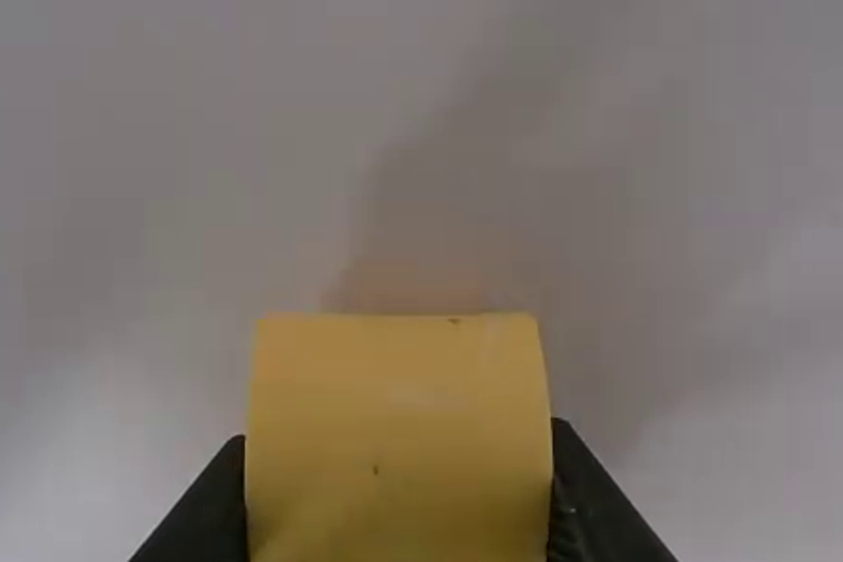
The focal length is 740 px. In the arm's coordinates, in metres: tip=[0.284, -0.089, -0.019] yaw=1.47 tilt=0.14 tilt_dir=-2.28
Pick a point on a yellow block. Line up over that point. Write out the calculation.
Yellow block: at (399, 447)
Where the gripper would land: (377, 473)
Gap right in the image: about 0.004 m
Gap up in the image: about 0.014 m
Image right, in the arm's axes = (cos(yaw), sin(yaw)) = (cos(1.47), sin(1.47)) = (0.101, 0.995)
Image up, in the arm's axes = (-sin(yaw), cos(yaw)) = (-0.995, 0.101)
Move = gap right * image right + gap up * image up = 0.004 * (0.101, 0.995) + 0.014 * (-0.995, 0.101) = (-0.014, 0.005) m
Target = tip + move = (0.284, -0.089) + (-0.014, 0.005) = (0.270, -0.084) m
Distance to move = sqrt((-0.014)^2 + 0.005^2) = 0.015 m
Lined up already (within 0.02 m)? 0.015 < 0.02, so yes
